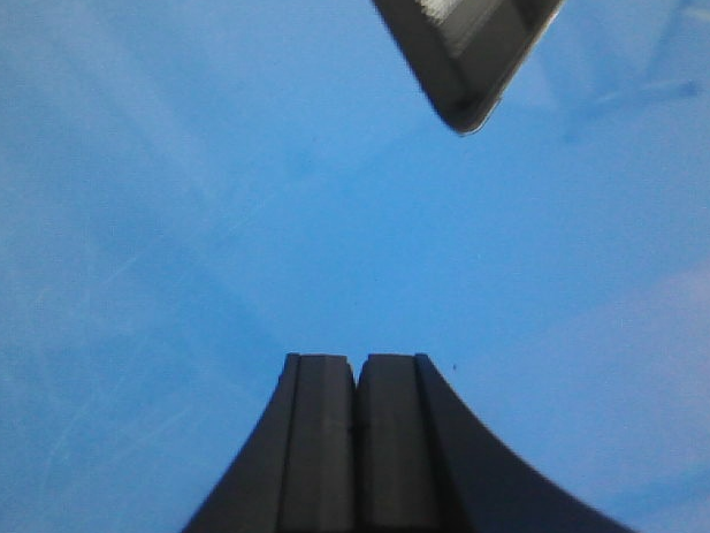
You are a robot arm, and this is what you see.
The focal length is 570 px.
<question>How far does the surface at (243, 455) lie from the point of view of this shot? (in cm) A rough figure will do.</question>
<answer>That's 8 cm.</answer>
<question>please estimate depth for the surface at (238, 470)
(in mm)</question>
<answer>79 mm.</answer>
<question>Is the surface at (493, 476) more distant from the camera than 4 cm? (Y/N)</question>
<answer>Y</answer>
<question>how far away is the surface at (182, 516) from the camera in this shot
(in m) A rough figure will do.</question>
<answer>0.22 m, roughly.</answer>
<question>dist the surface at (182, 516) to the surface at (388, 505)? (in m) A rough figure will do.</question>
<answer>Straight line: 0.17 m.</answer>
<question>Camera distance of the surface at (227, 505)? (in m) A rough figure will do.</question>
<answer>Close to 0.07 m.</answer>
